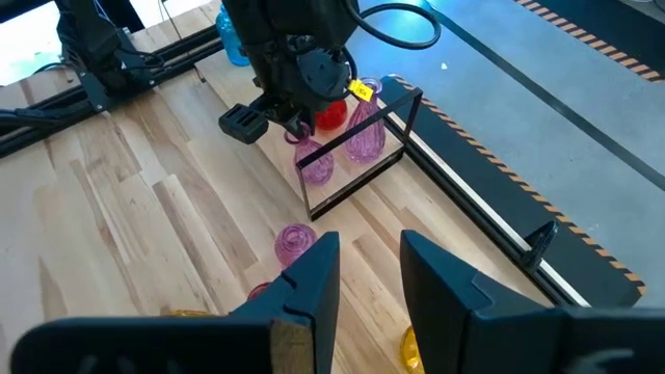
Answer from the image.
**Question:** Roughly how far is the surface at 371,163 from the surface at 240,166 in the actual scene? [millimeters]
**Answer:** 237 mm.

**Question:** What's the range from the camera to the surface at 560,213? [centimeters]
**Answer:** 148.2 cm.

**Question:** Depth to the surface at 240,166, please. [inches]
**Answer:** 24.0 in.

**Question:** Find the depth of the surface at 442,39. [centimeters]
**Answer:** 201.4 cm.

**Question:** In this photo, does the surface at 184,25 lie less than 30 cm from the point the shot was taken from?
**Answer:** No.

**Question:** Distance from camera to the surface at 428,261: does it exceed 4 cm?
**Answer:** Yes.

